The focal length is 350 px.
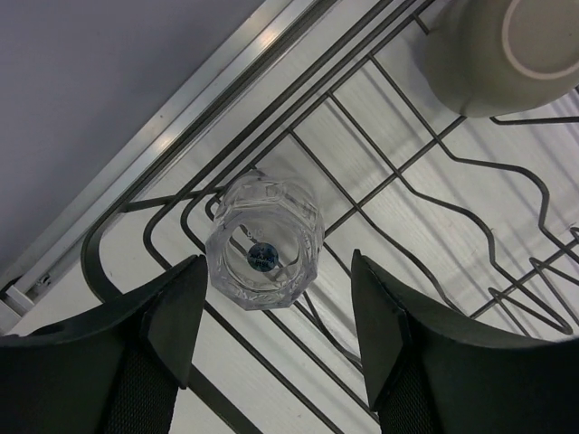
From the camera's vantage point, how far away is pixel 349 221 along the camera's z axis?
24.0cm

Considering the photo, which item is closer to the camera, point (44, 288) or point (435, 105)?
point (435, 105)

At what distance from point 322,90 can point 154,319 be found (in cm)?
17.5

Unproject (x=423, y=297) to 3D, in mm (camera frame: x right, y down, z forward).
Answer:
(35, 21, 95)

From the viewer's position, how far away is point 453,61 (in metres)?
0.15

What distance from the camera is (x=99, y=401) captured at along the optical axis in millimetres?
66

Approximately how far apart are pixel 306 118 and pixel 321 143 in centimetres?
1.8

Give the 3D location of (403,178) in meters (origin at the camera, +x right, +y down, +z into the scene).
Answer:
(0.070, -0.027, 0.229)

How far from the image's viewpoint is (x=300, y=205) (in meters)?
0.16

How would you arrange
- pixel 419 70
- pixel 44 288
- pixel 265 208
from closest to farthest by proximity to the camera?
pixel 265 208, pixel 419 70, pixel 44 288

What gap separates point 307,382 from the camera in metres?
0.27

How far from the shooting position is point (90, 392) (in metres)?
0.06

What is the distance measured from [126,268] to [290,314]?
12.2 cm

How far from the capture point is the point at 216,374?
0.885ft

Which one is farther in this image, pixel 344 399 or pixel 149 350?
pixel 344 399

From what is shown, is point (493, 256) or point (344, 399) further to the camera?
point (344, 399)

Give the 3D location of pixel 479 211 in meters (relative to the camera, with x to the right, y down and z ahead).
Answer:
(0.124, -0.006, 0.236)

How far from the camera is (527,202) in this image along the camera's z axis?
234 mm

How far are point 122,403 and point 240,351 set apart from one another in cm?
19.9

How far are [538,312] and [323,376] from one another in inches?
6.47

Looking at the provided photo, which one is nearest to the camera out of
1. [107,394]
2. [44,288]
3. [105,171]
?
[107,394]

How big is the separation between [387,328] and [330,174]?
152 millimetres

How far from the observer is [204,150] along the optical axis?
232mm
